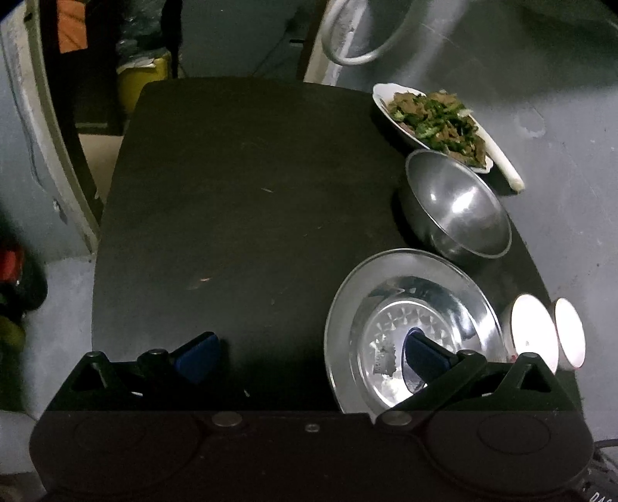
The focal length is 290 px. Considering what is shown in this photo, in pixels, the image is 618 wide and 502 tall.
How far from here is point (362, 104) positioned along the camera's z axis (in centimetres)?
37.9

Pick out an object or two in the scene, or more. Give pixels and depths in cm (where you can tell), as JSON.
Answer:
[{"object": "dark table", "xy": [240, 216], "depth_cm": 22.3}, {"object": "empty steel bowl", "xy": [458, 204], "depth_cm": 27.2}, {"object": "steel plate", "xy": [406, 325]}, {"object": "white stalk-like vegetable", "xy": [501, 162], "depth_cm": 33.3}]

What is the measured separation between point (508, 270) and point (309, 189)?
0.252 metres

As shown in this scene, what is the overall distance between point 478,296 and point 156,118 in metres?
0.370

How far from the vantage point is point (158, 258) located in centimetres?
18.7

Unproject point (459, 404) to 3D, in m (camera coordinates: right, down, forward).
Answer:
(0.038, 0.036, 0.062)

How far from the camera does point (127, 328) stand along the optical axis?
158 mm

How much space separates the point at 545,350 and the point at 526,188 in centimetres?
23.8

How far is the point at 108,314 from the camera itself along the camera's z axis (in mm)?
157

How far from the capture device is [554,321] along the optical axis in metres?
0.223

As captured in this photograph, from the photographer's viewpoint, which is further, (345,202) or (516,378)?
(345,202)

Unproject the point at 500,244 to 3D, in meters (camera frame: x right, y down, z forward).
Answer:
(0.177, -0.021, 0.232)

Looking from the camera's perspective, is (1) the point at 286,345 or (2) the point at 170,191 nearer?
(1) the point at 286,345

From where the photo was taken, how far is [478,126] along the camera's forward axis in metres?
0.357

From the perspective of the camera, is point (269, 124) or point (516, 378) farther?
point (269, 124)

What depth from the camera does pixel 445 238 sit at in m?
0.209

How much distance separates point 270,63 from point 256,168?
0.854 m

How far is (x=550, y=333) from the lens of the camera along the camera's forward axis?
21.5 centimetres
